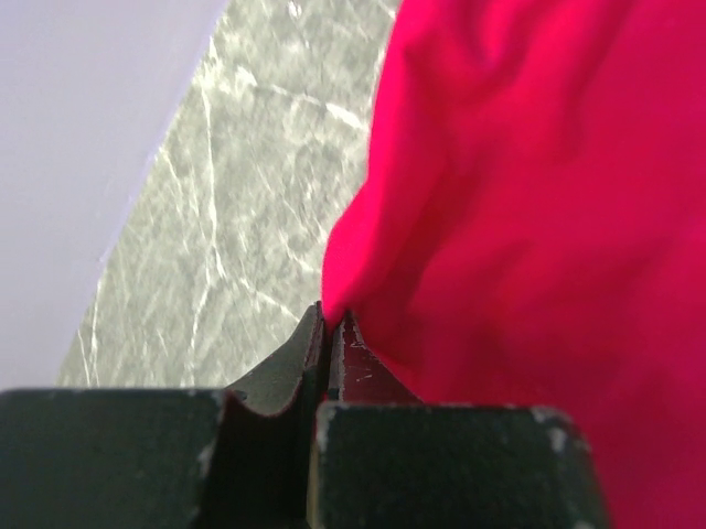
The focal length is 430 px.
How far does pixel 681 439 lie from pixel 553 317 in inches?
2.02

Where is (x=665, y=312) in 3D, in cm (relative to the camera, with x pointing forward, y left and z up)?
(14.0, -10.3, -1.5)

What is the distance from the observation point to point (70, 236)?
1.325ft

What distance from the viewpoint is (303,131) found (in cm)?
28.1

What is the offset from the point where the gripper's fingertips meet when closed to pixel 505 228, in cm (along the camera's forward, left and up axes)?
(0.6, -6.1, 3.2)

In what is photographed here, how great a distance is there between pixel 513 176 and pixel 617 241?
0.04 metres

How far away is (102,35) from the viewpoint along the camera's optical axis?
12.60 inches

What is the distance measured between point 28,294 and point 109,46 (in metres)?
0.25

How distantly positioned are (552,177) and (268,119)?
8.31 inches

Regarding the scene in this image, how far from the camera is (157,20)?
335mm

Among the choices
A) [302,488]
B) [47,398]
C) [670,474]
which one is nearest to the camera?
[47,398]

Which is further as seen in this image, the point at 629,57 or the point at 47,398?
the point at 629,57

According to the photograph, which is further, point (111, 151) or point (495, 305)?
point (111, 151)

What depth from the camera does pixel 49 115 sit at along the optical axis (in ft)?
1.09

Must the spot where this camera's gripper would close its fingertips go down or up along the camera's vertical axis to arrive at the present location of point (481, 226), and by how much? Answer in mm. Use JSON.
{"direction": "up", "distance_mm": 32}

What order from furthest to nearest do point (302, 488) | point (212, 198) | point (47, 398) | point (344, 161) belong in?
1. point (212, 198)
2. point (344, 161)
3. point (302, 488)
4. point (47, 398)

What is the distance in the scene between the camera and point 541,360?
15.6 centimetres

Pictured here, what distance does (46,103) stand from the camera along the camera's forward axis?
32.6 centimetres

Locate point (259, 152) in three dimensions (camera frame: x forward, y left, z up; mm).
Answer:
(306, 65, 82)

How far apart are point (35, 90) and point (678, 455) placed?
16.89 inches

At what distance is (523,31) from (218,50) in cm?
27.6

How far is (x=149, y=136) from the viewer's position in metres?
0.39

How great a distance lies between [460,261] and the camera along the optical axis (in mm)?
158

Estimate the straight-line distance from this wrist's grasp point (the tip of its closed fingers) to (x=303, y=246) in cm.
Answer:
12.8

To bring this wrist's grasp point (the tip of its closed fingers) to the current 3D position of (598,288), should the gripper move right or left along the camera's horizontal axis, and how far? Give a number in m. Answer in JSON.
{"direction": "right", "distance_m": 0.092}

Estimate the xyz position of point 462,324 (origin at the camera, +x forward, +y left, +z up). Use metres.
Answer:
(0.156, -0.040, -0.021)

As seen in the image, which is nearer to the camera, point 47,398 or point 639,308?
point 47,398
